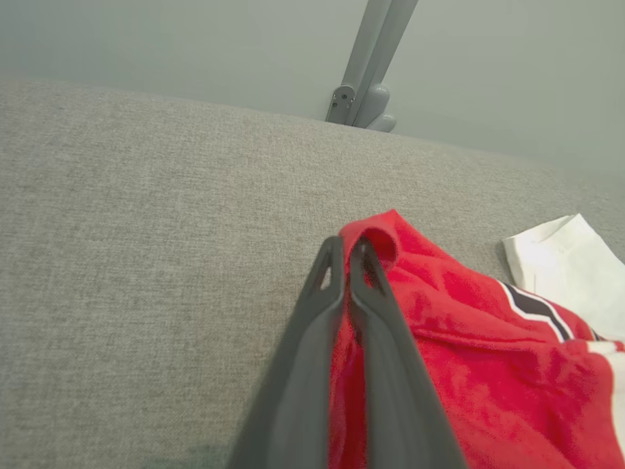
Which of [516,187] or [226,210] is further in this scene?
[516,187]

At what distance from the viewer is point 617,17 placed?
45.4cm

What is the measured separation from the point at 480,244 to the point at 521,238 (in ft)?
0.086

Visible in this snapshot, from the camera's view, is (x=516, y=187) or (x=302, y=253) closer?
(x=302, y=253)

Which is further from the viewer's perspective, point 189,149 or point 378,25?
point 378,25

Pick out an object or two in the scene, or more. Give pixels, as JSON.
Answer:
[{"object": "garment", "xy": [514, 364]}]

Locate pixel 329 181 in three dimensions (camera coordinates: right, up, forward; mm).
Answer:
(11, 34, 215)

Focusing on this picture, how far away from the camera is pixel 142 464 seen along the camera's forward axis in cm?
11.3

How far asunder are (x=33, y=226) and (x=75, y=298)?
4.2cm

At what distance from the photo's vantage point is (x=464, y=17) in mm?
460

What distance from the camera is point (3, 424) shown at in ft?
0.362

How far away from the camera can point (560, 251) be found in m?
0.215

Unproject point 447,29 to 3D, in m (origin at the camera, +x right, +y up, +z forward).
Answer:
(0.199, 0.303, 0.475)

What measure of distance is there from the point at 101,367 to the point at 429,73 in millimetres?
580

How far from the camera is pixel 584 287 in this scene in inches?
7.89

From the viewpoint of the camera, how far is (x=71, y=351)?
127 millimetres

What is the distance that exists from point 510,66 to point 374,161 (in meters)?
0.453

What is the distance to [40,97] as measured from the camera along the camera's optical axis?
8.02 inches
